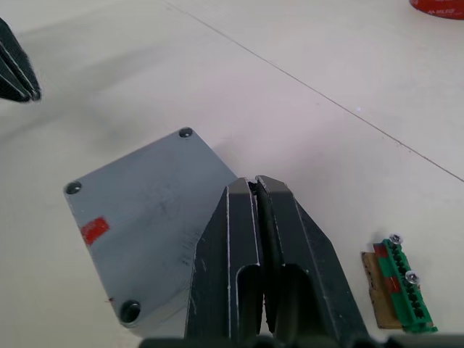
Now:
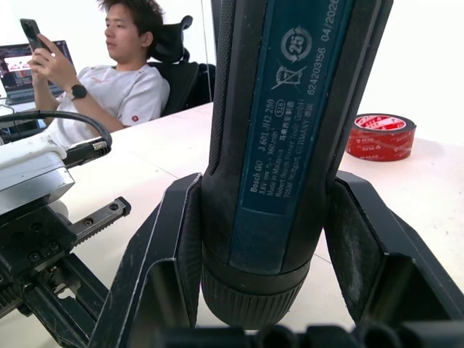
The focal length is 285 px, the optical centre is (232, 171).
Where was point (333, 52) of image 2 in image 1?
moved
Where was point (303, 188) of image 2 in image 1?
moved
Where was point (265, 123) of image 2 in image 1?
moved
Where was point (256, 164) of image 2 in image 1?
moved
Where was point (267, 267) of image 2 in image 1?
moved
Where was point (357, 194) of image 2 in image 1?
on the gripper
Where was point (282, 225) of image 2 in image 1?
moved
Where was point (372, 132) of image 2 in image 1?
out of view
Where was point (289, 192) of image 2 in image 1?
moved
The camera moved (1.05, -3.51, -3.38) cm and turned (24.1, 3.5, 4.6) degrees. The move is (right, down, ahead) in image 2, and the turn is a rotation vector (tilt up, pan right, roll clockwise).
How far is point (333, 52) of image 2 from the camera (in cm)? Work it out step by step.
Match in image 1: it moved, so can't triangulate
Depth by eye ~ 5.8 cm
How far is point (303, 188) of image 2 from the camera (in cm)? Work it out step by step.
Match in image 1: it moved, so can't triangulate
Depth by eye ~ 6.9 cm
